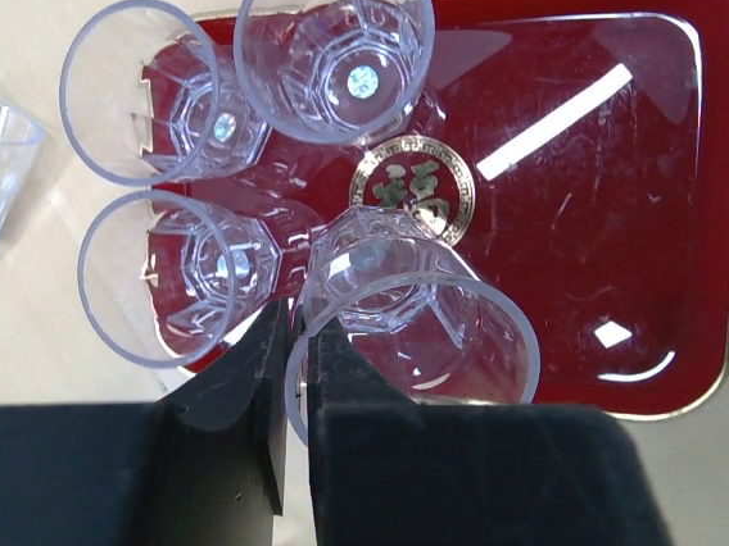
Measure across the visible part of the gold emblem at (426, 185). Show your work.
Physical size ~ 5.3 cm
Endpoints: (362, 159), (473, 205)
Size in the image = sqrt((473 - 362)**2 + (205 - 159)**2) = 120 px
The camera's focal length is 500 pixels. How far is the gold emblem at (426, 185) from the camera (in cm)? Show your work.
Depth = focal length * physical size / size in the image = 500 * 5.3 / 120 = 22.1 cm
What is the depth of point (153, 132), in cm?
23.2
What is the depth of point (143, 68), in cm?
21.6
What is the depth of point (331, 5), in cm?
19.8
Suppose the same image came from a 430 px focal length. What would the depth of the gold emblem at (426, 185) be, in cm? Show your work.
Depth = focal length * physical size / size in the image = 430 * 5.3 / 120 = 19.0 cm
